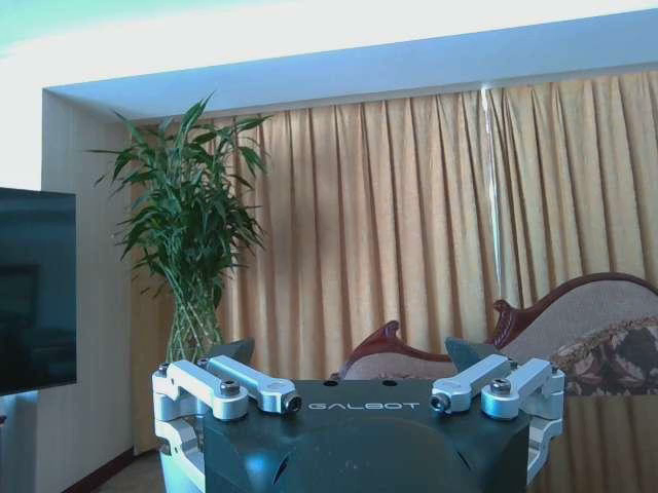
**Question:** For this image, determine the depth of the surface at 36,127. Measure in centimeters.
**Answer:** Along the camera's viewing axis, the surface at 36,127 is 217.2 cm out.

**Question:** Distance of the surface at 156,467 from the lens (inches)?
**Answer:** The surface at 156,467 sits 100.1 in from the camera.

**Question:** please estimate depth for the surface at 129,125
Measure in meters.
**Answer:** In this image, the depth of the surface at 129,125 is roughly 2.187 m.

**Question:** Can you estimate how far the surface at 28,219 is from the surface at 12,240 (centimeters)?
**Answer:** Straight-line distance, the surface at 12,240 to the surface at 28,219: 12.0 cm.

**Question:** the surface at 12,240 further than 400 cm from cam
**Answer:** no

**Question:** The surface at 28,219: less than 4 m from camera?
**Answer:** yes

